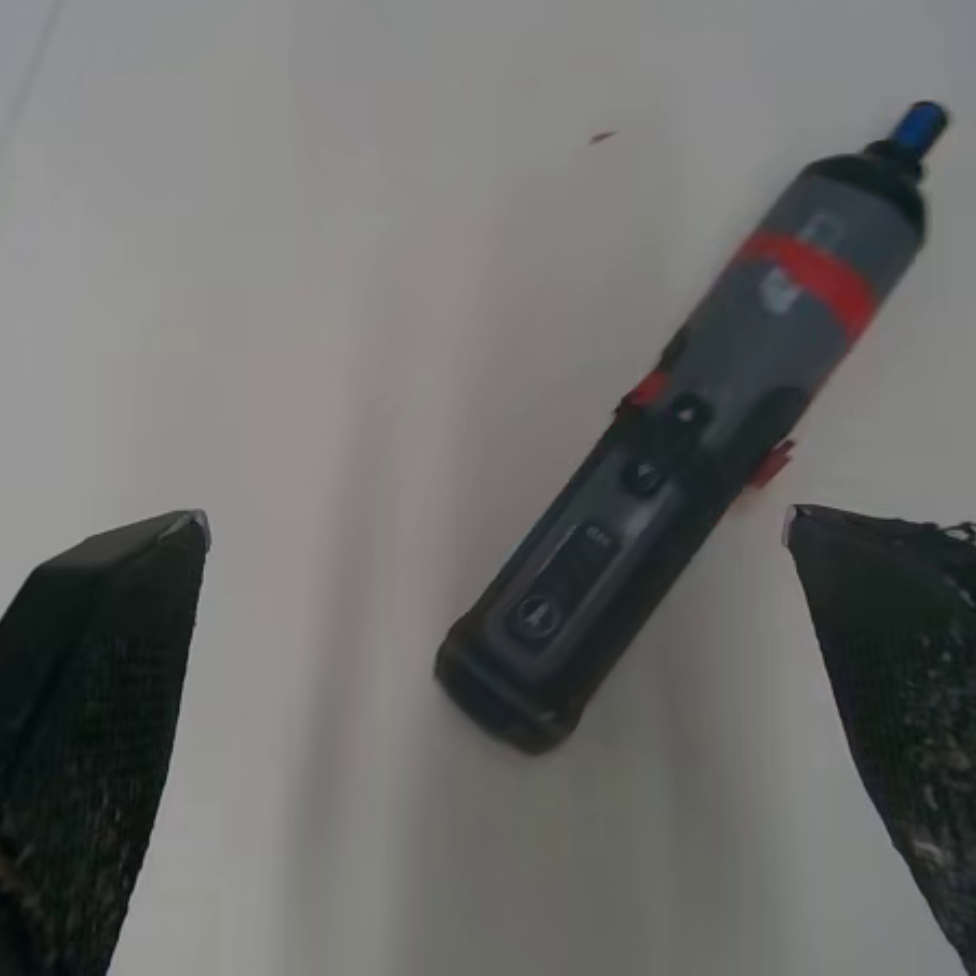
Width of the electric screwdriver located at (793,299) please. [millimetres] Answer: 30mm
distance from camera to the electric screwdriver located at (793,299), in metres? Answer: 0.179m
